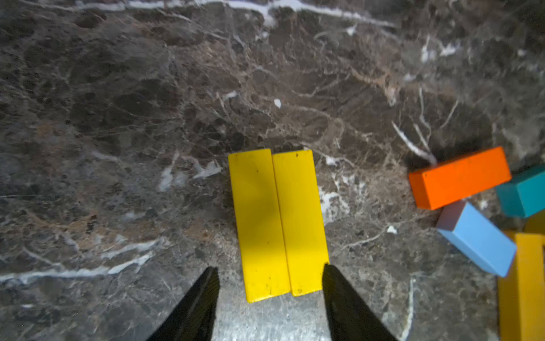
Prompt: Before I do anything, I need to know how wide the yellow block located at (x=250, y=165) is.
[A] 0.004 metres
[B] 0.029 metres
[C] 0.014 metres
[D] 0.007 metres
Response: B

Prompt: Checking: how far is the yellow block located at (x=250, y=165) from my camera right now?
[A] 0.068 metres
[B] 0.129 metres
Response: B

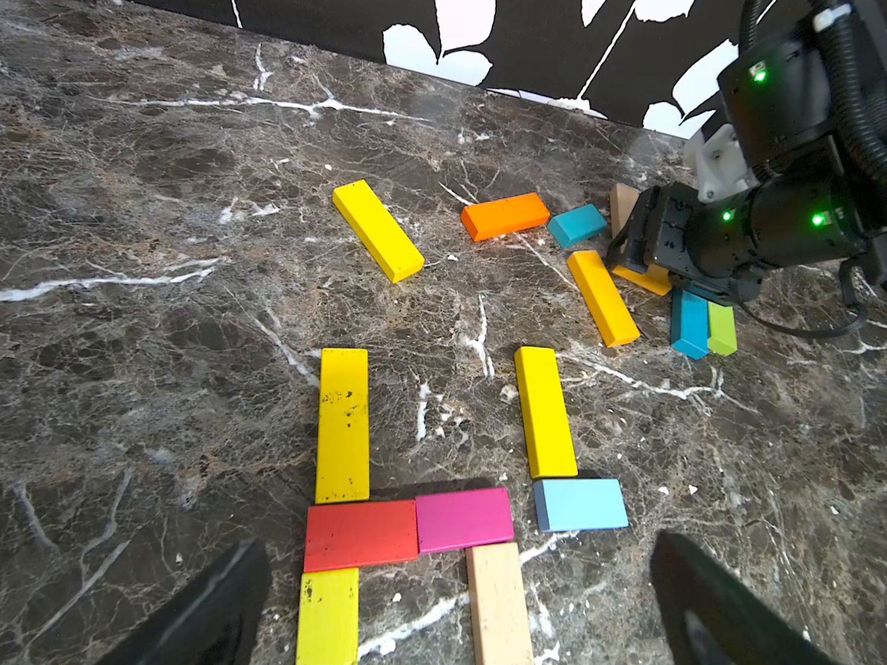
Prompt: Checking: how far is the yellow bar located at (x=360, y=206) from my camera right now?
[A] 0.327 metres
[B] 0.549 metres
Response: A

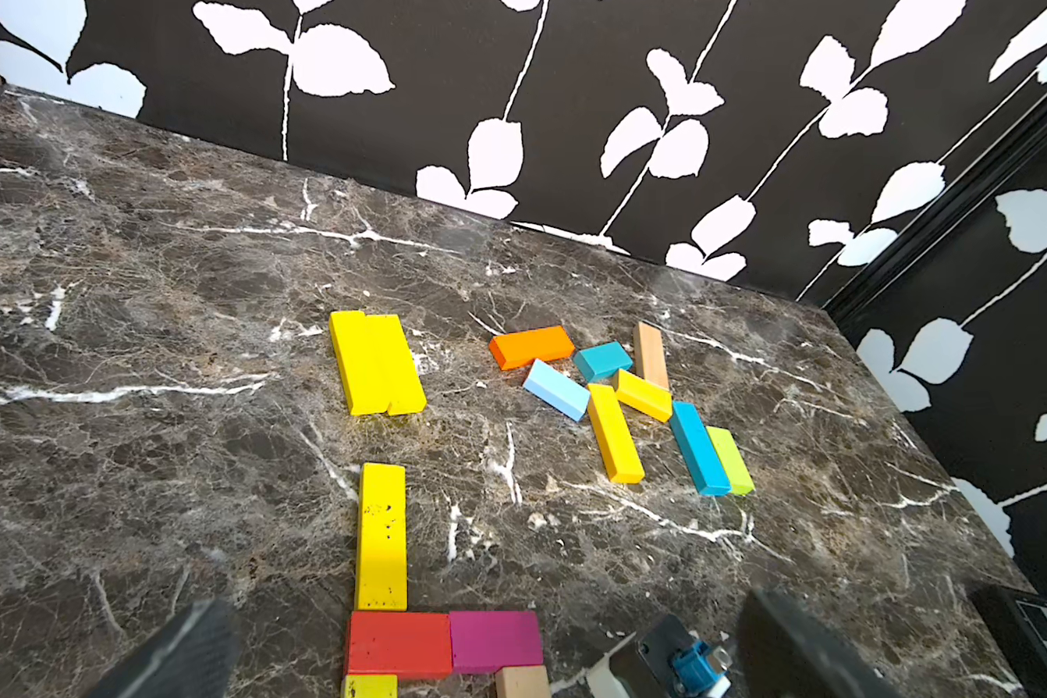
Prompt: Checking: how far is the pink bar located at (x=498, y=637) from my camera right now?
[A] 1.773 metres
[B] 0.570 metres
[C] 0.323 metres
[D] 1.005 metres
Response: C

